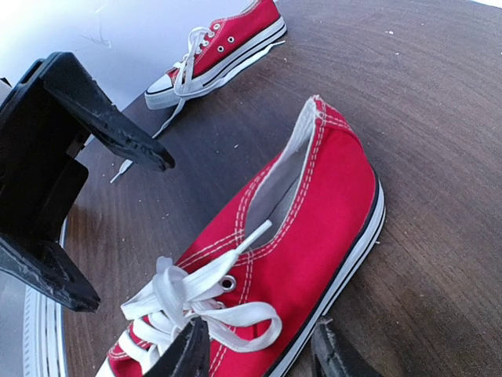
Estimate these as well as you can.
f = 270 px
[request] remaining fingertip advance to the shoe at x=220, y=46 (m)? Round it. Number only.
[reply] 0.32
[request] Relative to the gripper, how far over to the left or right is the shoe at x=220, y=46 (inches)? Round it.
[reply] left: 2
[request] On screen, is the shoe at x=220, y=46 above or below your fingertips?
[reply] above
